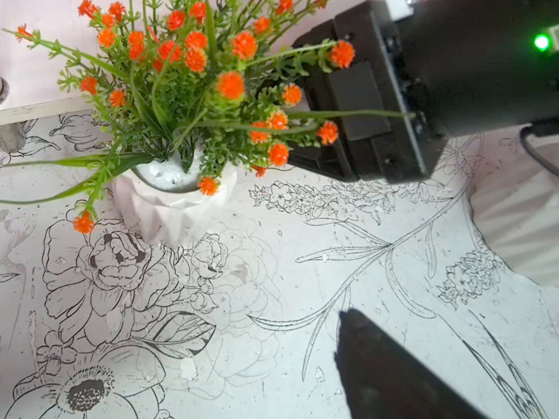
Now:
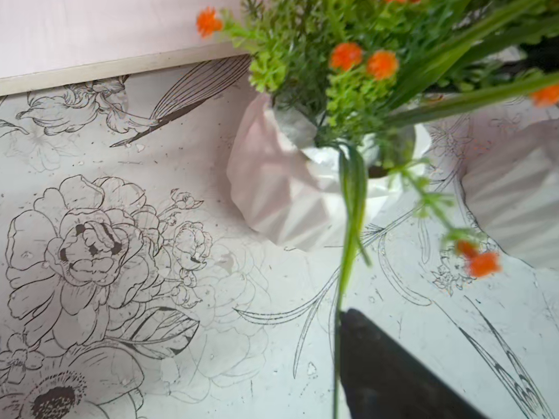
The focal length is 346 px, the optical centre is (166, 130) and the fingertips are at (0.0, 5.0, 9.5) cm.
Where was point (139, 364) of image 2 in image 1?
[161, 362]
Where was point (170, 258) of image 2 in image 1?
[189, 267]
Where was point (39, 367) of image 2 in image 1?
[73, 362]
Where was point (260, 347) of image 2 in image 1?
[272, 351]
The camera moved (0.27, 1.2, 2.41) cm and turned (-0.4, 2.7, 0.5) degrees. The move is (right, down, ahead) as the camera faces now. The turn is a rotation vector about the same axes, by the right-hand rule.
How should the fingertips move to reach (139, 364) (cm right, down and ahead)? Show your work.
Same point in image 1: (161, 362)
Lens distortion: small
With the camera's turn undone = (161, 362) rotated by (0.4, -2.7, -0.5) degrees = (147, 359)
Parallax in x = 147 - 139 = 8 px, too small to triangulate
Estimated depth ≈ 20.7 cm
Right of the camera ≈ -1.6 cm
Down from the camera ≈ 13.1 cm
From the fingertips = (right, down, depth) - fingertips = (-1.6, 13.1, 20.7) - (0.0, 5.0, 9.5) = (-1.6, 8.1, 11.2) cm
Would closing now pinch that exact spot? no
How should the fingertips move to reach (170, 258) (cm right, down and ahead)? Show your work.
Same point in image 1: (189, 267)
Lens distortion: small
With the camera's turn undone = (189, 267) rotated by (0.4, -2.7, -0.5) degrees = (174, 264)
Parallax in y = 264 - 258 = 6 px, too small to triangulate
Estimated depth ≈ 24.0 cm
Right of the camera ≈ 0.3 cm
Down from the camera ≈ 8.3 cm
From the fingertips = (right, down, depth) - fingertips = (0.3, 8.3, 24.0) - (0.0, 5.0, 9.5) = (0.3, 3.3, 14.5) cm
Would closing now pinch that exact spot? no
